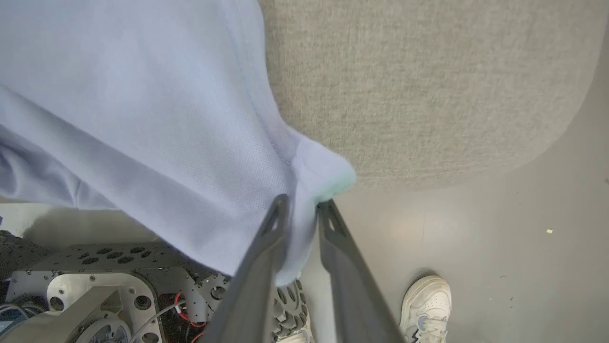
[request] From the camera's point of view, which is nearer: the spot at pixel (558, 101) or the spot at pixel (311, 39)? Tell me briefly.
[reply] Going with the spot at pixel (311, 39).
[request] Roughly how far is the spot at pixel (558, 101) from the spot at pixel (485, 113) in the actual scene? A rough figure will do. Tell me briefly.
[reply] Roughly 2 inches.
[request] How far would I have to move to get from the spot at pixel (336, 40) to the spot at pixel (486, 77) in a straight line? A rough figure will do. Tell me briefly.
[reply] Best guess: 4 inches.
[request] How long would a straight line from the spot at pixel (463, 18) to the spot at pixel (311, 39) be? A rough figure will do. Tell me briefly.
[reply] Approximately 3 inches.
